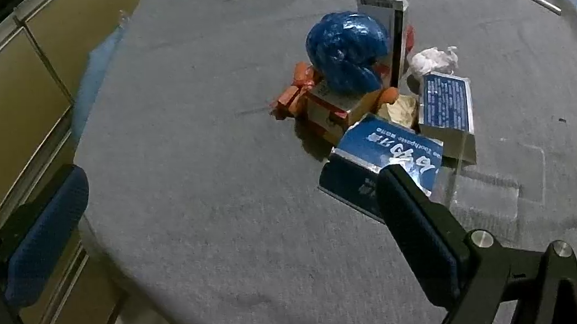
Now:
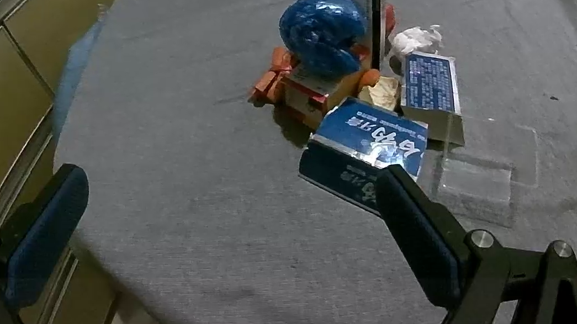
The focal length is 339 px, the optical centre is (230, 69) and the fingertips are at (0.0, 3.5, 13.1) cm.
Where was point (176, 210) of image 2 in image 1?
[196, 218]
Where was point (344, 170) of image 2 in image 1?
[362, 184]
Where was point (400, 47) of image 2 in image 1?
[418, 67]
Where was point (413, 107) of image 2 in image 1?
[430, 125]
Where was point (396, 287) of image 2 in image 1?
[406, 297]
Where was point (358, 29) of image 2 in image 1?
[381, 49]
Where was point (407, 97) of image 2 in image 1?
[425, 116]
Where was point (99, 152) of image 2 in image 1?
[119, 158]
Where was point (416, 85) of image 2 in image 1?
[433, 104]
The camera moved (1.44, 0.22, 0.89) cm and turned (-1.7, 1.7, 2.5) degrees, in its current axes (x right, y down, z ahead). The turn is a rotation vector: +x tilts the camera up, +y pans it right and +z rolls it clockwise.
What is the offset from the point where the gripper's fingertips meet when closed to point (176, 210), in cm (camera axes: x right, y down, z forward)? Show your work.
Match in image 1: (196, 218)
Lens distortion: too large to triangulate
Depth by eye ≈ 27.7 cm
Right of the camera ≈ -4.7 cm
Down from the camera ≈ 12.4 cm
From the fingertips = (right, down, depth) - fingertips = (-4.7, 12.4, 27.7) - (0.0, 3.5, 13.1) = (-4.7, 8.9, 14.6) cm
Is that point where the fingertips would close? no
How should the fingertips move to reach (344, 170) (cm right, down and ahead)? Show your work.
Match in image 1: (362, 184)
Lens distortion: too large to triangulate
Depth by eye ≈ 24.4 cm
Right of the camera ≈ 8.8 cm
Down from the camera ≈ 7.9 cm
From the fingertips = (right, down, depth) - fingertips = (8.8, 7.9, 24.4) - (0.0, 3.5, 13.1) = (8.8, 4.4, 11.3) cm
Is that point where the fingertips would close? no
